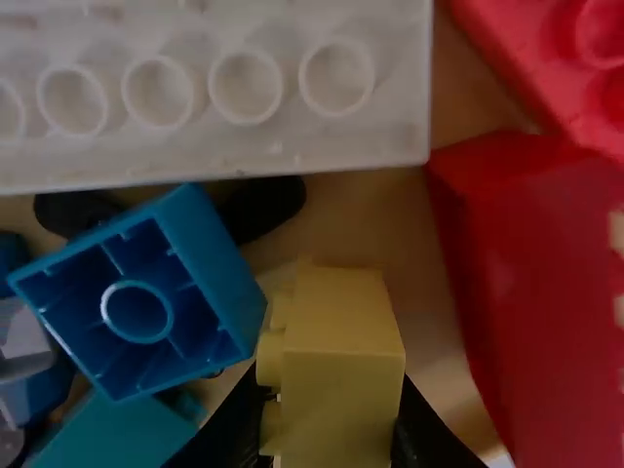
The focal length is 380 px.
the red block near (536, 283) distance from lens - 6.1 cm
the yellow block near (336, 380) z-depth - 6.1 cm
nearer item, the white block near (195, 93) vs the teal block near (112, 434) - the white block
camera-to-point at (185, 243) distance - 6.6 cm
